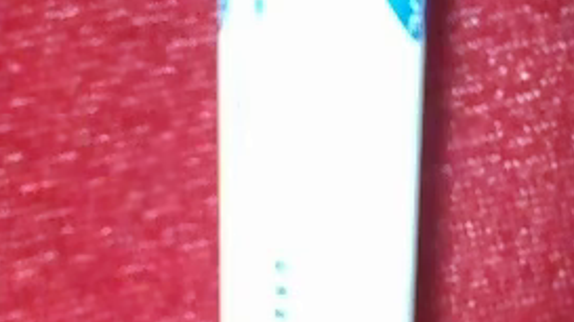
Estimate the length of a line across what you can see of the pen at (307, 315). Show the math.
Real span: about 1.5 cm
Edge pixels: (221, 315), (413, 315)
Span in the image = 413 - 221 = 192 px
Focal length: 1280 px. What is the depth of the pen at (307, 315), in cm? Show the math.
Distance = focal length * real span / span in the image = 1280 * 1.5 / 192 = 10.0 cm
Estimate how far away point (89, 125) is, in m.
0.11
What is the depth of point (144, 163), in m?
0.11
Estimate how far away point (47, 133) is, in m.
0.11
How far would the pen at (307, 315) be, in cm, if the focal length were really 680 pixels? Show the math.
Distance = focal length * real span / span in the image = 680 * 1.5 / 192 = 5.3 cm
